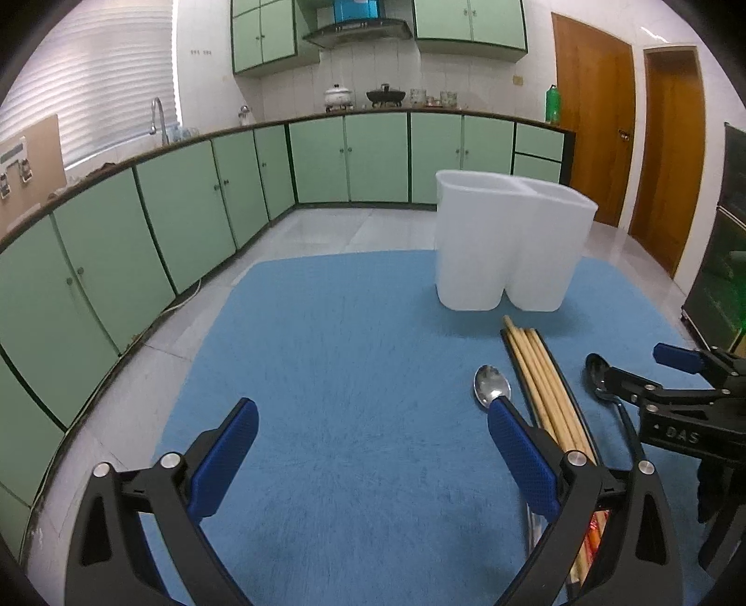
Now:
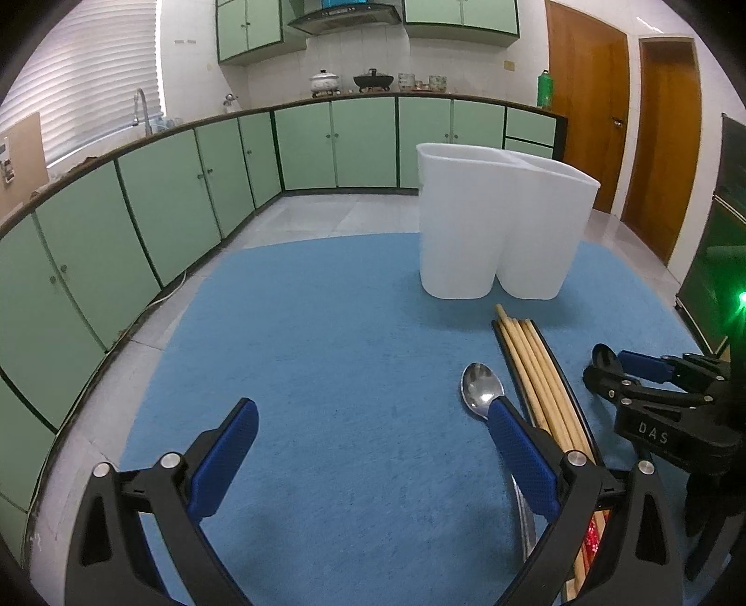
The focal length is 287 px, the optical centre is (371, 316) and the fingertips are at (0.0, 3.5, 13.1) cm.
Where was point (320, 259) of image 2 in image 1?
[344, 272]
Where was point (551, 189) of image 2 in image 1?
[553, 214]
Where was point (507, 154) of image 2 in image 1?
[516, 180]
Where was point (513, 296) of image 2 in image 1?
[519, 308]
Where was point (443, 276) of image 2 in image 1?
[456, 290]
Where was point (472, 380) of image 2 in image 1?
[483, 379]
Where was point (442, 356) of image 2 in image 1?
[455, 361]
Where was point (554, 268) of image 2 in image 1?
[555, 283]
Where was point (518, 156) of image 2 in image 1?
[525, 183]
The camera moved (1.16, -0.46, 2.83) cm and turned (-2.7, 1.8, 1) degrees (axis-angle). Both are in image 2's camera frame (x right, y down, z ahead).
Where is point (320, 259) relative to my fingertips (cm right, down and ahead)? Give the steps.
Match in image 1: (344, 272)
Lens distortion: small
With the camera's turn undone = (344, 272) rotated by (2.7, -1.8, -1) degrees = (334, 258)
Parallax in x = 334 − 320 = 14 px
Pixels from centre = 334 − 371 = -37 px
Depth = (focal length × move right − pixels from centre × move ahead) ÷ parallax = (287 × 1.16 − (-37) × 2.83) ÷ 14 = (332.92 − (-104.71)) ÷ 14 = 437.63 ÷ 14 = 31.3 cm
Right of the camera ≈ -5.8 cm
Down from the camera ≈ -6.4 cm
Offset = (right, down, depth) − fingertips = (-5.8, -6.4, 31.3) − (0.0, 3.5, 13.1) = (-5.8, -9.9, 18.2) cm
Between the fingers? no
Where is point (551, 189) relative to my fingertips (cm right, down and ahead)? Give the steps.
Match in image 1: (553, 214)
Lens distortion: too large to triangulate
Estimated depth ≈ 16.1 cm
Right of the camera ≈ 12.9 cm
Down from the camera ≈ -9.1 cm
Offset = (right, down, depth) − fingertips = (12.9, -9.1, 16.1) − (0.0, 3.5, 13.1) = (12.9, -12.6, 3.0) cm
Between the fingers? no
